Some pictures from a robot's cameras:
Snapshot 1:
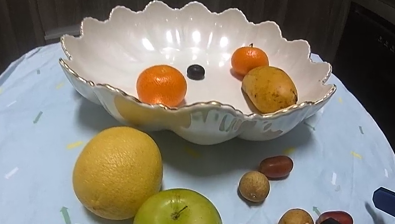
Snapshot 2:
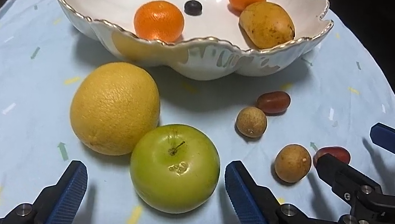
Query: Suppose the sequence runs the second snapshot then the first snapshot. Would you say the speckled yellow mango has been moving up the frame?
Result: no
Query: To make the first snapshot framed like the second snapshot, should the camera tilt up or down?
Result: down
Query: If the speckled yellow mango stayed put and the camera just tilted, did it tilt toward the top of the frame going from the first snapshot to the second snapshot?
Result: no
